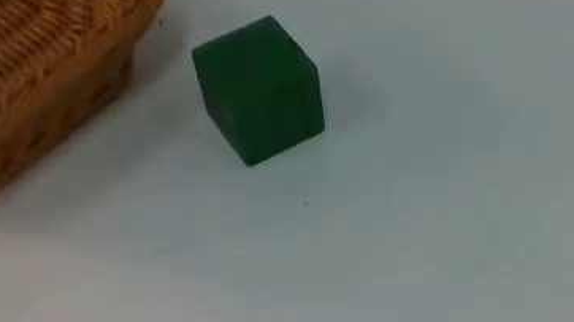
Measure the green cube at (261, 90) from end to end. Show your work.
Physical size: about 6.8 cm
Opposite edges: (232, 31), (291, 148)
Size in pixels = sqrt((291 - 232)^2 + (148 - 31)^2) = 131 px
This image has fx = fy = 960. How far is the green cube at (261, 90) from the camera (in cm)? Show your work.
Distance = focal length * physical size / size in pixels = 960 * 6.8 / 131 = 49.8 cm
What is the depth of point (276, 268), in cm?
48.0
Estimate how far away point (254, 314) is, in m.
0.465
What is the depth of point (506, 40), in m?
0.572
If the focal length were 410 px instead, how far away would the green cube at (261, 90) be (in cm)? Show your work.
Distance = focal length * physical size / size in pixels = 410 * 6.8 / 131 = 21.3 cm
